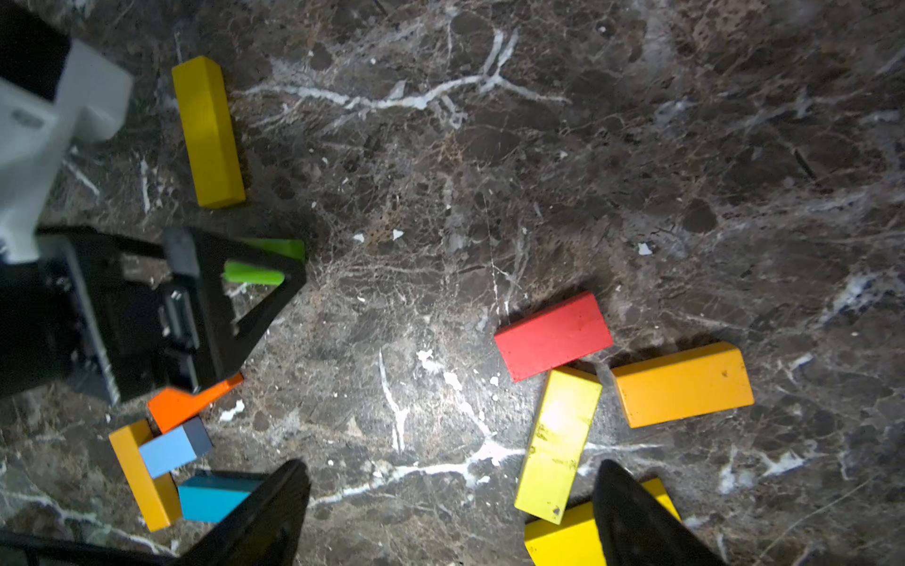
How much is the width of the long yellow block located at <199, 87>?
Options: 19 millimeters | 33 millimeters
Answer: 33 millimeters
When you look at this photo, can you tell me which of the two, the long yellow block located at <199, 87> or the light blue block located at <184, 445>, is positioned farther away from the camera that took it?
Options: the light blue block | the long yellow block
Answer: the light blue block
